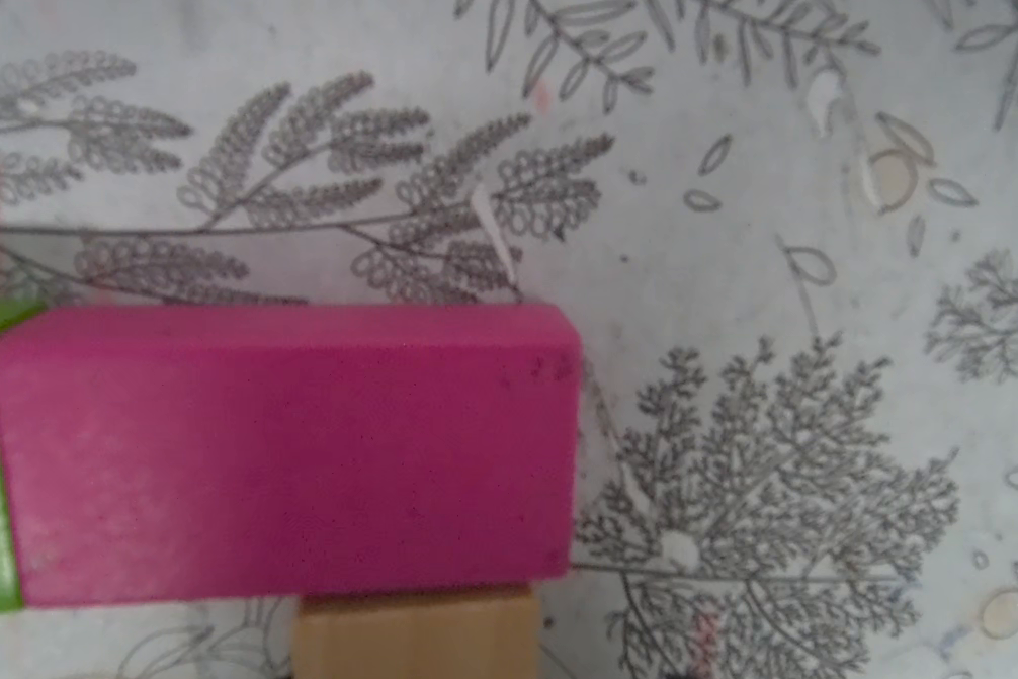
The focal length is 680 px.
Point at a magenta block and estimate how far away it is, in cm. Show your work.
Position in the image: (234, 451)
Edges: (1, 460), (574, 433)
Span in the image = √((574 - 1)² + (460 - 433)²) = 574 px
Physical span ≈ 6.0 cm
Distance = focal length × physical span / span in the image = 680 × 6.0 / 574 = 7.1 cm
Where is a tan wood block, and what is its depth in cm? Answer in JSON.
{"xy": [409, 667], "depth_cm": 8.2}
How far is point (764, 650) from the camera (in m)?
0.11
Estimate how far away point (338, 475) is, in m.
0.07
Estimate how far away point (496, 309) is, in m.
0.08
